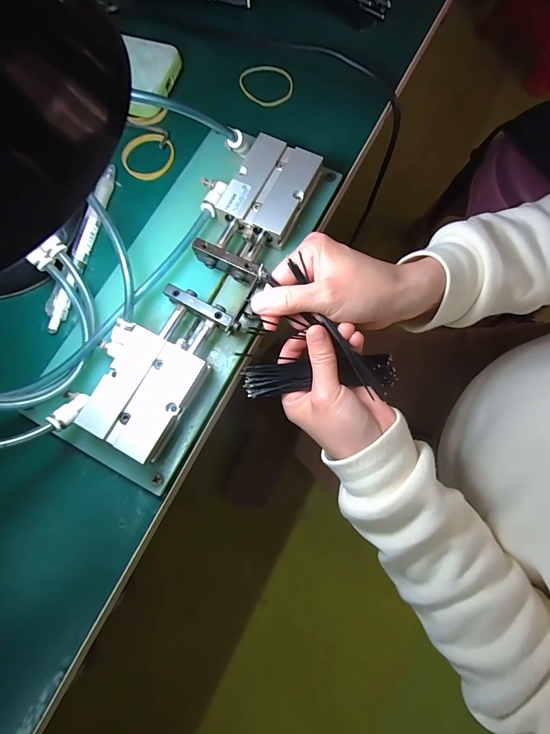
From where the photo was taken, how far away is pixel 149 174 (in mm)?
283

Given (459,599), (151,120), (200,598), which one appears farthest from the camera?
(200,598)

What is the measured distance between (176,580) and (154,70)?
1166 mm

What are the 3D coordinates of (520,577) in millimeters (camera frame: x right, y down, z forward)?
(170, 145, 225)

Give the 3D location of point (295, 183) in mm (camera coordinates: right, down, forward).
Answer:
(15, -138, 244)

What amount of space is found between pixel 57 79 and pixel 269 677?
1521 millimetres

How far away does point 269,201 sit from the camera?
243 mm

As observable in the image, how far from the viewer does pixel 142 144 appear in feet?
0.952

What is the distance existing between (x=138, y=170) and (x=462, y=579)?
1.303ft

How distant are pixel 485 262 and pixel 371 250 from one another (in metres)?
0.867

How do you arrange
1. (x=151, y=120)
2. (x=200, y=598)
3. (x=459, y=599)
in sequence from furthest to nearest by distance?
1. (x=200, y=598)
2. (x=151, y=120)
3. (x=459, y=599)

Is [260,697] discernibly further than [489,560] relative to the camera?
Yes

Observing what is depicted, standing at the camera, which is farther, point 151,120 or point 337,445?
point 151,120

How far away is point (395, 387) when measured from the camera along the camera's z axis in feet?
1.642

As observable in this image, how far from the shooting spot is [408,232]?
1.018 meters

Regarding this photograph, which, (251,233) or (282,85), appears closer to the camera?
(251,233)

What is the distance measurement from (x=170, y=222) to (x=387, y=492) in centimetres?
25.3

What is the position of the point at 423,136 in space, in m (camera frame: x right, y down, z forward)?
(0.570, -0.882, 1.233)

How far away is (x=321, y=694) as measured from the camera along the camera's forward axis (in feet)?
3.683

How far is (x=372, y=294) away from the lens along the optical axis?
0.701 ft

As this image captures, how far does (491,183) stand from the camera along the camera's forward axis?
1.925ft

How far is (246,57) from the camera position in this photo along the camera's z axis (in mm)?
304

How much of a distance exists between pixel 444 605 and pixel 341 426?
0.138 metres
